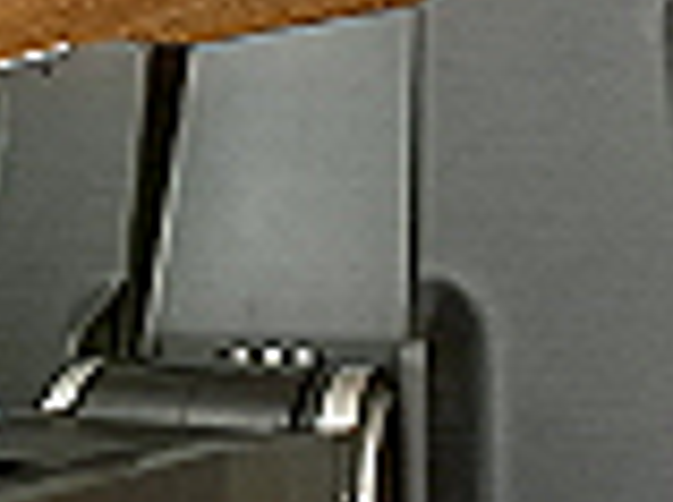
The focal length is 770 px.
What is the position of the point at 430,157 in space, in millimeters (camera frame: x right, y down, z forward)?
(51, -53, 450)

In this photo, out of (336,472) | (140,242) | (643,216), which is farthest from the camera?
(140,242)

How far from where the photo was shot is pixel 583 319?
416 millimetres

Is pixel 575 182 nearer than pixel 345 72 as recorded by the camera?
Yes

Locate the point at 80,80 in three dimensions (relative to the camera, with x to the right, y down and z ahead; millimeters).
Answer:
(-184, -124, 535)

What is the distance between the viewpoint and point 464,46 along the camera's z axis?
1.507ft

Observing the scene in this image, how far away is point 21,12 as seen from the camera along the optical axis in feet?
2.608

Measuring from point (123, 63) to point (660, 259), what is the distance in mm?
355

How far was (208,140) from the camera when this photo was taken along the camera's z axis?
20.97 inches

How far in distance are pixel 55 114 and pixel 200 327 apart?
192 mm

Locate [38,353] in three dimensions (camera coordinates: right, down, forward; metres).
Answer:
(-0.204, 0.071, 0.506)

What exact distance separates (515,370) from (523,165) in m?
0.110

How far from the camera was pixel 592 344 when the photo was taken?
1.356 ft

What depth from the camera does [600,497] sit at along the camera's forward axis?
400 mm

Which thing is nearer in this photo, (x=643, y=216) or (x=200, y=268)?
(x=643, y=216)

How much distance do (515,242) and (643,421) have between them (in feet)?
0.349

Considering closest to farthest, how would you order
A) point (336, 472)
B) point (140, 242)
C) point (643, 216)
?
point (336, 472) → point (643, 216) → point (140, 242)

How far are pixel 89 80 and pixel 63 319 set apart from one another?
0.564 ft

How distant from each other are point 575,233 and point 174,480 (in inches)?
10.65

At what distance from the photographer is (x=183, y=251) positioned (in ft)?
1.704

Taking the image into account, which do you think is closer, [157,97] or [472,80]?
[472,80]

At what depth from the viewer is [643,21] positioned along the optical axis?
43.3cm

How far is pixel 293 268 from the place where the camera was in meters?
0.497
